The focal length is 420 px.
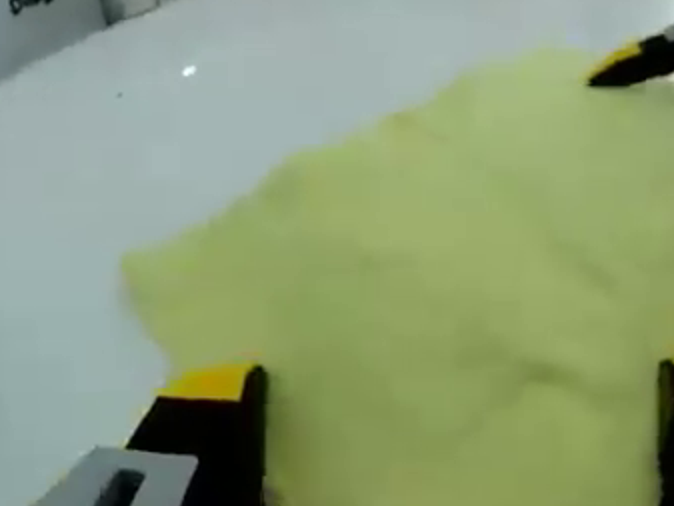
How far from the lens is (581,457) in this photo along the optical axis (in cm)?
8.5

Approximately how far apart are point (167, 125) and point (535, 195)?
26.0 centimetres

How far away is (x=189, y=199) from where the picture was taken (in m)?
0.217

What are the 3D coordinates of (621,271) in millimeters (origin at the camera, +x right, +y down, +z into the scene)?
(99, 10, 127)

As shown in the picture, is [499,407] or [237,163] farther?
[237,163]

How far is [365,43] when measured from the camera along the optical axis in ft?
1.192

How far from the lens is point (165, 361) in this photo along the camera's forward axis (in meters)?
0.145

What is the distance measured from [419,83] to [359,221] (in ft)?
0.518

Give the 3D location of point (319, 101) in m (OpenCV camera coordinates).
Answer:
(-0.015, -0.102, 0.278)

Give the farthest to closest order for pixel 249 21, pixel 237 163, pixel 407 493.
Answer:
pixel 249 21 → pixel 237 163 → pixel 407 493

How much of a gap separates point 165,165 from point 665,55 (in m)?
0.333

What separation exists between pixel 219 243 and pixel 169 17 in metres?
0.723

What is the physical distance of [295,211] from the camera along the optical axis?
0.606ft

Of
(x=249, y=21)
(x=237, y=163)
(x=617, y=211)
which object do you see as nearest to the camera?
(x=617, y=211)

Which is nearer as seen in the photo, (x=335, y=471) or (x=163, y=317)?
(x=335, y=471)

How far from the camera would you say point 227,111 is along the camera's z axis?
0.292 metres

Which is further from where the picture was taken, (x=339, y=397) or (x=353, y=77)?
(x=353, y=77)

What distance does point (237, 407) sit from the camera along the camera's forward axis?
98 mm

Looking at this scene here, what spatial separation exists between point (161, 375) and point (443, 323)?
0.102 meters

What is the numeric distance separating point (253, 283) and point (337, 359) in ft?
0.158

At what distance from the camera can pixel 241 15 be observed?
556mm

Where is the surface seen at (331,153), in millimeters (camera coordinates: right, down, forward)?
(-4, -50, 215)

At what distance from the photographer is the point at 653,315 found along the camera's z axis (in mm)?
110
